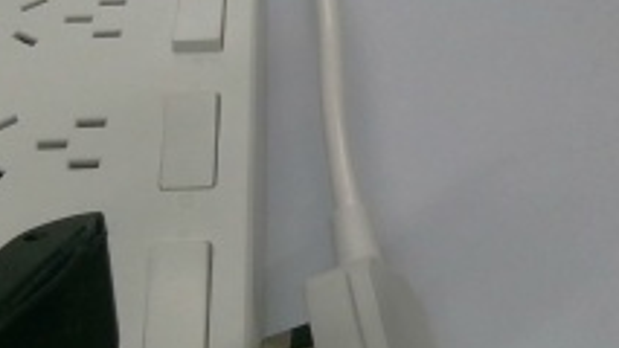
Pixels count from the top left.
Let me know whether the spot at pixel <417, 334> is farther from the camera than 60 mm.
yes
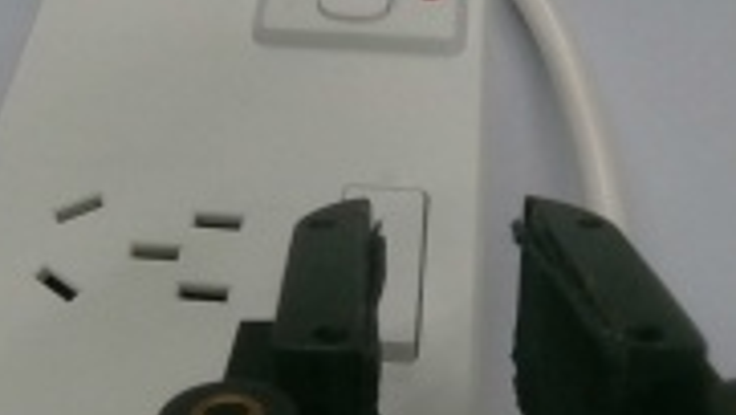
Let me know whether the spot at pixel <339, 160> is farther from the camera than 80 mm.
yes
